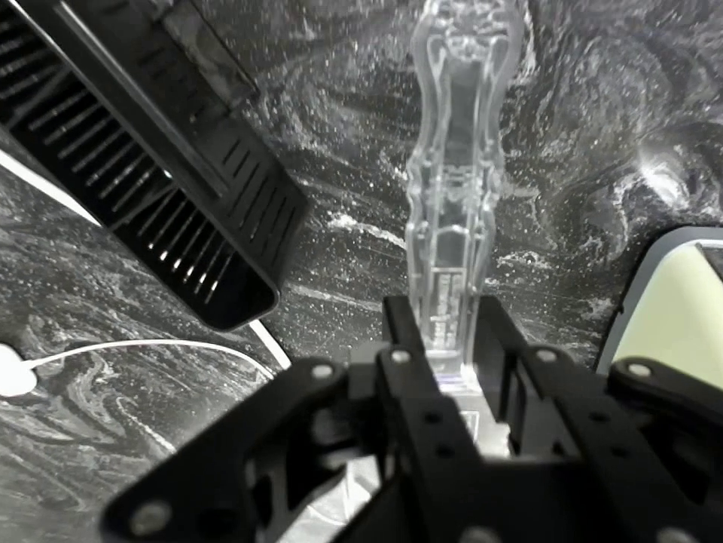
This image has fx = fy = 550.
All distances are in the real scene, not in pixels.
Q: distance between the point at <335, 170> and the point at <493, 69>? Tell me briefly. Somewhere around 26.9 cm.
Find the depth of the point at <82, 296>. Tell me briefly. It's roughly 51.1 cm from the lens.
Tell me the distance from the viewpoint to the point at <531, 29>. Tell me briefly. The depth is 34.4 cm.
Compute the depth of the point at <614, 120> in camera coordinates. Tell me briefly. The camera is 37.3 cm from the point at <614, 120>.
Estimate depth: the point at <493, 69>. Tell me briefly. Maybe 14.6 cm.
